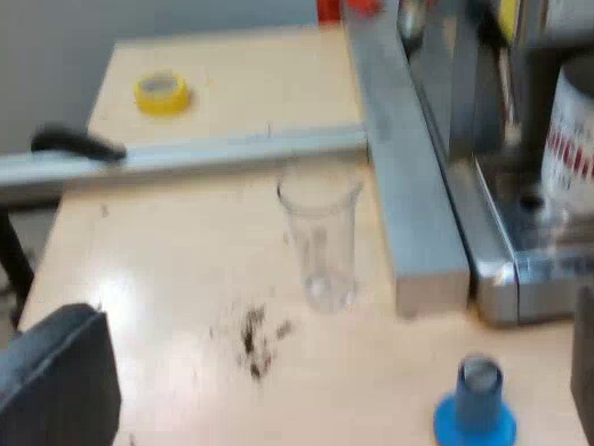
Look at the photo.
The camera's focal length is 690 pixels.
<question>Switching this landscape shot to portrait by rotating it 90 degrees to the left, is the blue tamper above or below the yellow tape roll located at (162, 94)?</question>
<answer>above</answer>
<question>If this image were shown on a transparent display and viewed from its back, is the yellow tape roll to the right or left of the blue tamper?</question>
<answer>right</answer>
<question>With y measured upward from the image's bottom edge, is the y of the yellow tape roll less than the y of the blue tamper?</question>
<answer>no</answer>
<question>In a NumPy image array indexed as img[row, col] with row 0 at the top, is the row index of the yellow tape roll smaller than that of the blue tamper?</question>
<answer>yes</answer>
